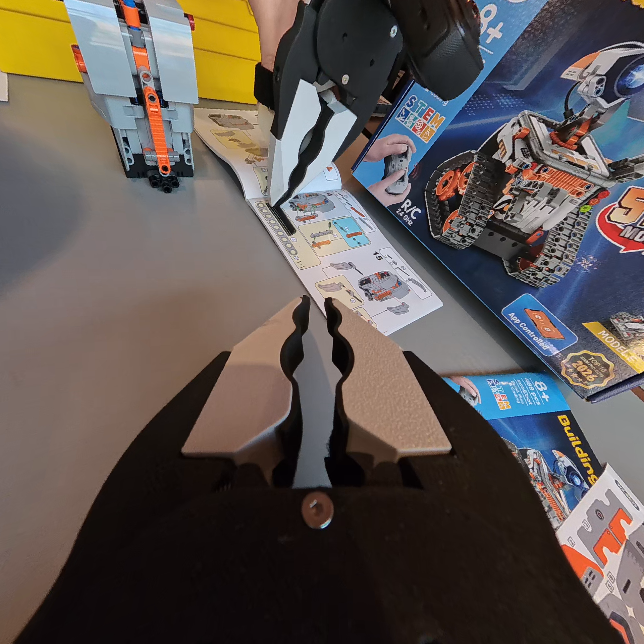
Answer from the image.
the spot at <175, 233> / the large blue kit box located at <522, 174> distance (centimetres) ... 29.1
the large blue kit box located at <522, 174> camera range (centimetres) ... 22.3
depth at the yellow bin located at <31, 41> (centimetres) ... 25.8
